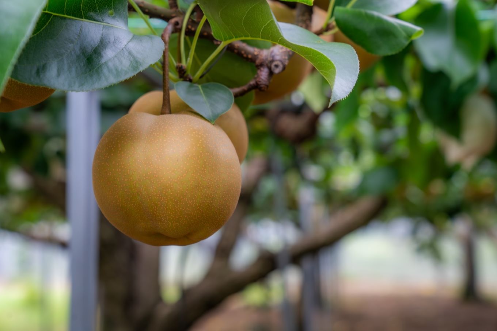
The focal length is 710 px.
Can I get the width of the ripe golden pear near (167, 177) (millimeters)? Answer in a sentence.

I'd say 87 mm.

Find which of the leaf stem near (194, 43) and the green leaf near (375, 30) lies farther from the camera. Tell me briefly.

The green leaf.

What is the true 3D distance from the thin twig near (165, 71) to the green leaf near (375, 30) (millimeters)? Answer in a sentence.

The distance is about 193 mm.

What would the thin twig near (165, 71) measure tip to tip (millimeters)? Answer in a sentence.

It's 60 mm long.

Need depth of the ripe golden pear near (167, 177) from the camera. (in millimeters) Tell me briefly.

Close to 410 mm.

